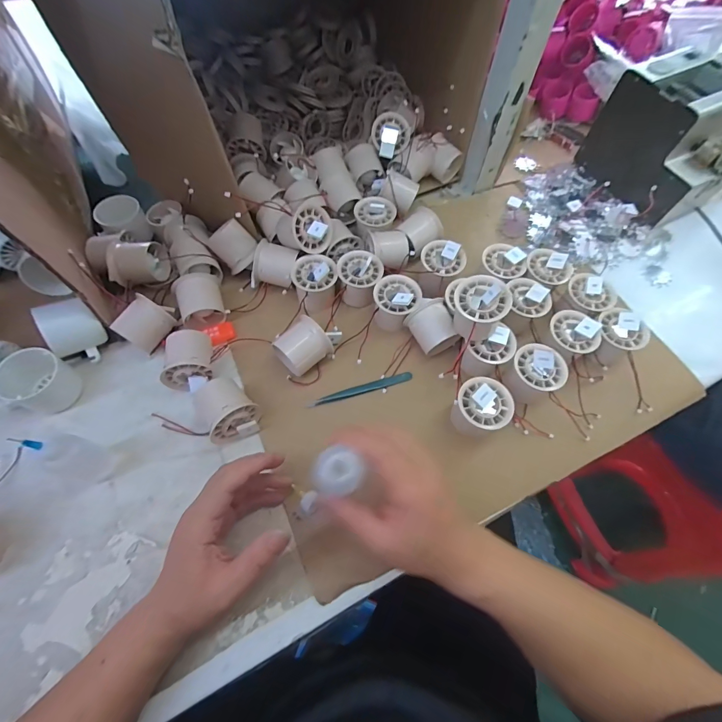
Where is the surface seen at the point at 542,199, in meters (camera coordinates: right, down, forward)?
(0.286, -0.255, 0.567)

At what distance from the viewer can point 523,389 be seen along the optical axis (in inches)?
16.72

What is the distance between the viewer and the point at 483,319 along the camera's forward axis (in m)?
0.366

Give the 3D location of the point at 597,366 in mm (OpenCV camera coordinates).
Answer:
(288, 7, 439)

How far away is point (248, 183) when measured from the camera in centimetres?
48.3

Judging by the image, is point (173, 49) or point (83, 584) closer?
point (173, 49)

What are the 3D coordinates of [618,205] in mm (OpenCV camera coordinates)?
(395, -239, 554)

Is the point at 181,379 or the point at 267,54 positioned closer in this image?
the point at 181,379

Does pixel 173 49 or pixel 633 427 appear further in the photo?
pixel 633 427

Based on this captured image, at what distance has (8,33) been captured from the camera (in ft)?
1.372

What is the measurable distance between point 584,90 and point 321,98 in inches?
18.74

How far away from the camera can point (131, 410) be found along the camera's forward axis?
16.03 inches

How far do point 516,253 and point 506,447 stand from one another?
0.242 metres

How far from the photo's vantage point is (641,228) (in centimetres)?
55.4

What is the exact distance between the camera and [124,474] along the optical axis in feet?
1.236

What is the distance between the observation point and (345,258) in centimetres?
44.9

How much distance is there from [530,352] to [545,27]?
0.368m

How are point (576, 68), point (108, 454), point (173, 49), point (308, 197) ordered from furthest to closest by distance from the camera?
point (576, 68) → point (308, 197) → point (108, 454) → point (173, 49)

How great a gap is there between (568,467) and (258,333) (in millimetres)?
408

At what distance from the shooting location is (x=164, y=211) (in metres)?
0.509

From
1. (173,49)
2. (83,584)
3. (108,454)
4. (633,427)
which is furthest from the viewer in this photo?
(633,427)

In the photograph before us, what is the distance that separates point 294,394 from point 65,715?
29.6cm

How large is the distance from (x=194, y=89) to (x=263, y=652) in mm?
510
